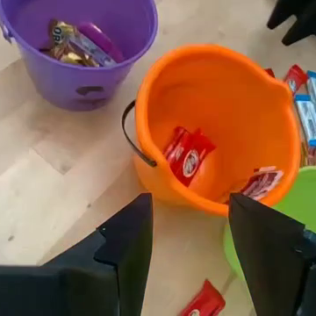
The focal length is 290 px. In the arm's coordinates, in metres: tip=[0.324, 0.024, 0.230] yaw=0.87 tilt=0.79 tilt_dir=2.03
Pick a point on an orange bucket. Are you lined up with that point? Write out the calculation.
Orange bucket: pixel (219, 132)
Going straight down, the gripper lands at: (95, 247)
Error right in the picture ≈ 0.138 m
Error up in the picture ≈ 0.143 m
Picture right, in the arm's axes = (cos(yaw), sin(yaw)) = (cos(0.87), sin(0.87)) = (0.645, 0.764)
Picture up, in the arm's axes = (-sin(yaw), cos(yaw)) = (-0.764, 0.645)
Move = error right × picture right + error up × picture up = 0.138 × (0.645, 0.764) + 0.143 × (-0.764, 0.645) = (-0.020, 0.198) m
Goal = tip + move = (0.324, 0.024) + (-0.020, 0.198) = (0.304, 0.222) m
Distance to move = √((-0.020)² + 0.198²) = 0.199 m
Lined up (within 0.02 m)? 0.199 ≥ 0.02, so no
